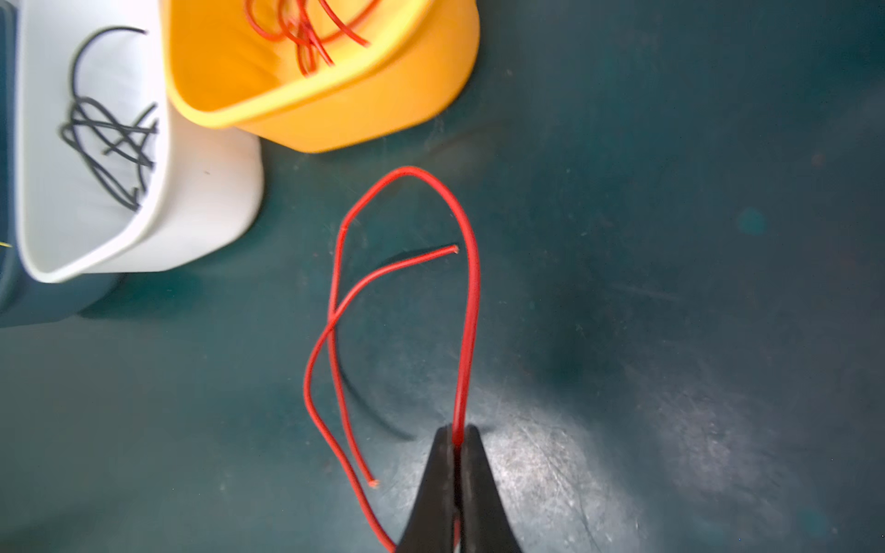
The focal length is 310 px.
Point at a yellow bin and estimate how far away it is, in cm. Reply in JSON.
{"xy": [235, 81], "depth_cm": 18.0}
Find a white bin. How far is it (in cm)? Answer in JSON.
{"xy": [222, 154], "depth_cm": 18.3}
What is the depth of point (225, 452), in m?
0.217
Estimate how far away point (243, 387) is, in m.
0.215
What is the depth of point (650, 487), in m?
0.127
